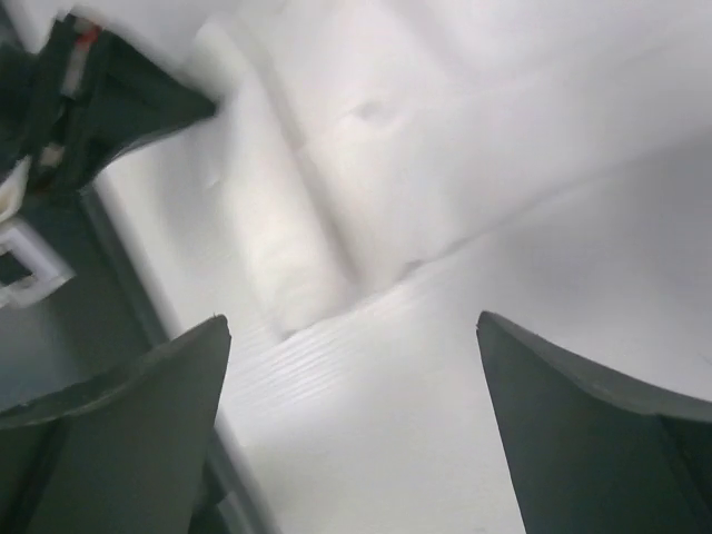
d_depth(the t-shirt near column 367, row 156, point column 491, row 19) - 4.3 centimeters.
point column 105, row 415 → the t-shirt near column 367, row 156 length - 22.7 centimeters.
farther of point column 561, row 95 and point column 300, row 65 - Point column 300, row 65.
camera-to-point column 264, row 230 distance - 32.1 centimeters.
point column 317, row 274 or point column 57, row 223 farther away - Point column 57, row 223.
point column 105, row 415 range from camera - 7.5 centimeters.
